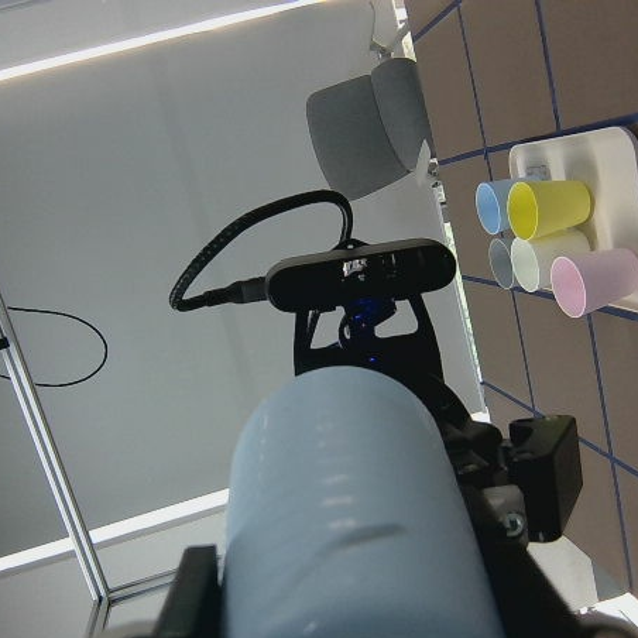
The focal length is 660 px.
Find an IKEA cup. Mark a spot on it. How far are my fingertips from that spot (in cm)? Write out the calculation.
Where the fingertips would meet: at (354, 575), depth: about 16.0 cm
IKEA cup: at (544, 208), depth: about 82.8 cm
Forward = object depth - fingertip depth = 82.8 - 16.0 = 66.8 cm
Right of the fingertips: about 28.8 cm
Down from the fingertips: about -22.2 cm
Total distance = sqrt(forward^2 + right^2 + down^2) = sqrt(66.8^2 + 28.8^2 + (-22.2)^2) = 76.1 cm
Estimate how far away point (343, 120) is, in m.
2.207
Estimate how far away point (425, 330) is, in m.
0.313
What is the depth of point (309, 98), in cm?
221.6
